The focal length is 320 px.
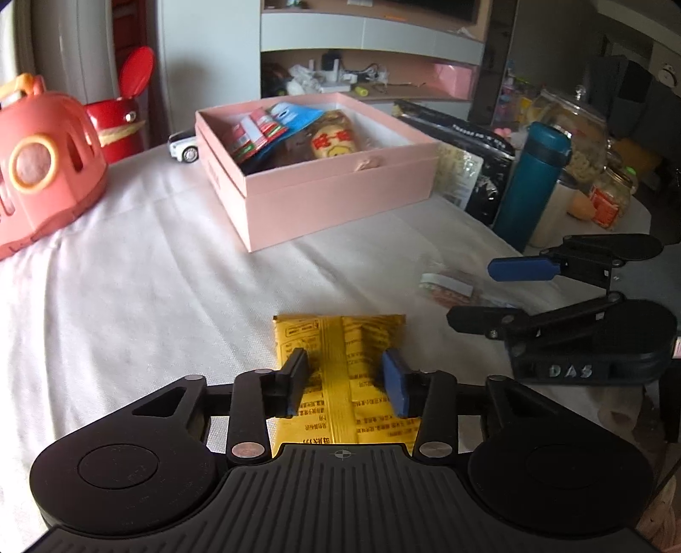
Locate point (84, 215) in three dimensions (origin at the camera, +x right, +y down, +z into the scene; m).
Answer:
(-0.285, -0.074, 0.262)

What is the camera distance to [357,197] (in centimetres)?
26.8

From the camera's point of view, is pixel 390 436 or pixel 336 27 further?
pixel 336 27

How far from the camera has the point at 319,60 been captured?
63.04 inches

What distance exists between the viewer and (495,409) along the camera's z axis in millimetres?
74

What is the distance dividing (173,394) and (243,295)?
13.8cm

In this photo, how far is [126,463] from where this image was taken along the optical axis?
0.047 meters

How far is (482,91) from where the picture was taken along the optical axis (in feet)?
6.965

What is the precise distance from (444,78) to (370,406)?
2535mm

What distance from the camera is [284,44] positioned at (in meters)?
1.171

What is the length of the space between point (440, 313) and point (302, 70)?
5.857 ft

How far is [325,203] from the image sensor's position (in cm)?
25.4

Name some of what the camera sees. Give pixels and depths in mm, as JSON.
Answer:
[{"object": "pink box", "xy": [340, 195], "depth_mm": 257}]

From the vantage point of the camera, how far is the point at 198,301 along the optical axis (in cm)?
20.8

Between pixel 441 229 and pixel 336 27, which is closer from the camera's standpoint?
pixel 441 229

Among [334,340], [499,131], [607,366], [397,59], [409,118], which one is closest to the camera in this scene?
[607,366]

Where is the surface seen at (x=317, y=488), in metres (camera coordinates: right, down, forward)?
(-0.004, 0.038, 0.049)

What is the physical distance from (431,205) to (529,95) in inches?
138.20
